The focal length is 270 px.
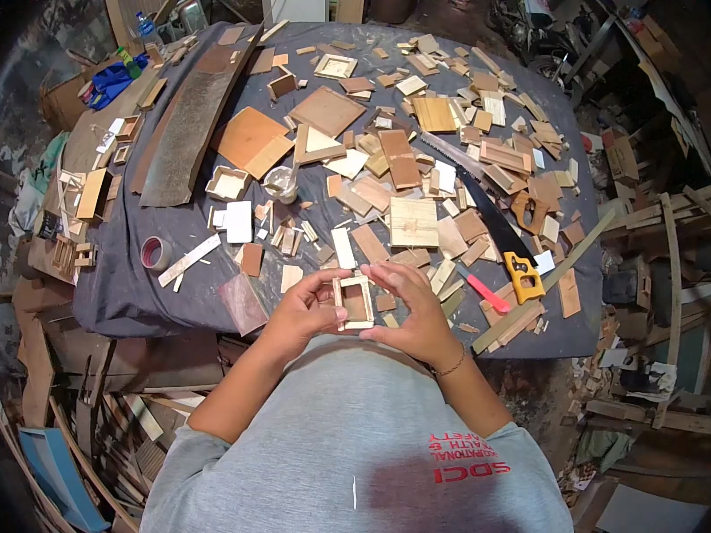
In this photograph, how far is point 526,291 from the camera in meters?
0.614

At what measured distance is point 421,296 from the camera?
307 millimetres

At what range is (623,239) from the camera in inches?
55.70

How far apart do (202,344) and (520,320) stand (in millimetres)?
1205

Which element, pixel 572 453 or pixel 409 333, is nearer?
pixel 409 333

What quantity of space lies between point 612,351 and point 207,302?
8.397 feet

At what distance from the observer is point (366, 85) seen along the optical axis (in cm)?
71.2

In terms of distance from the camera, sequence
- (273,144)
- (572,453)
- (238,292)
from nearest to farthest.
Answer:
(238,292), (273,144), (572,453)

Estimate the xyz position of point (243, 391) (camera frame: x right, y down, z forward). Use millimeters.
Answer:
(-142, 156, 298)

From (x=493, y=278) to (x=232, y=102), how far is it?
0.918m

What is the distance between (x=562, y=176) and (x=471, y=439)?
93.6cm

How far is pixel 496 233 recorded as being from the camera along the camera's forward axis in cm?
66.6

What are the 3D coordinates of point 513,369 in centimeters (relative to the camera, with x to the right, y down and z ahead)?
(95.9, 62.4, 138.2)

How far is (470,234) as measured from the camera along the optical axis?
0.651 meters

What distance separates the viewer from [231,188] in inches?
24.42

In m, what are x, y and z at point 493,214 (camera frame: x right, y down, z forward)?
(0.377, -0.146, 0.672)

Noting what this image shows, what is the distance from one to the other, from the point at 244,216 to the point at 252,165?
0.142 metres

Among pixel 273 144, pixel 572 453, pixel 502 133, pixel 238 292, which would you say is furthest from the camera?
pixel 572 453

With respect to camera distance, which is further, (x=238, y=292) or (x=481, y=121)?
(x=481, y=121)

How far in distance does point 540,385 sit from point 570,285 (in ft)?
3.675

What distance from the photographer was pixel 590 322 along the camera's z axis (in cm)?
65.5

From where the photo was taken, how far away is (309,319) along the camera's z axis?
0.982 feet

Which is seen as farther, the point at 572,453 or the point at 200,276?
the point at 572,453
